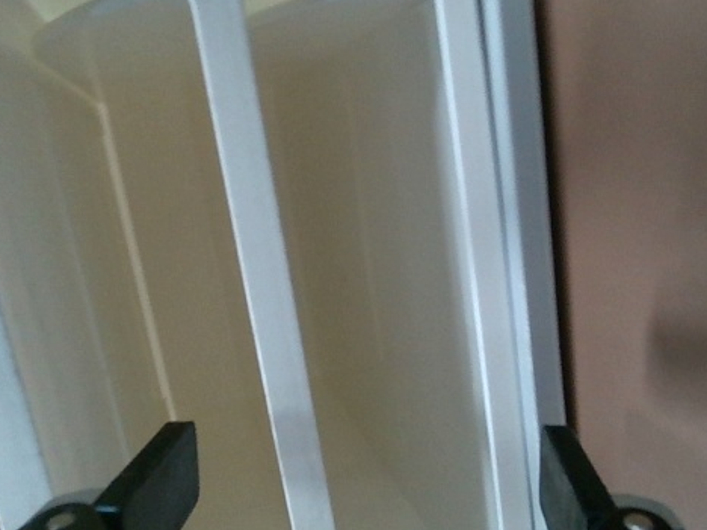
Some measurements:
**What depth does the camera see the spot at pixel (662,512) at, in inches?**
4.2

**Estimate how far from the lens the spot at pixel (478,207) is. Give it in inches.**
7.0

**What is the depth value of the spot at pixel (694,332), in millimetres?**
135

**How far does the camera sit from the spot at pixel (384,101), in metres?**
0.222

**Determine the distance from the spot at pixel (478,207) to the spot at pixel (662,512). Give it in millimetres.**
98

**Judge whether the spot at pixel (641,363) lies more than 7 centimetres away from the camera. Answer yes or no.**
Yes.

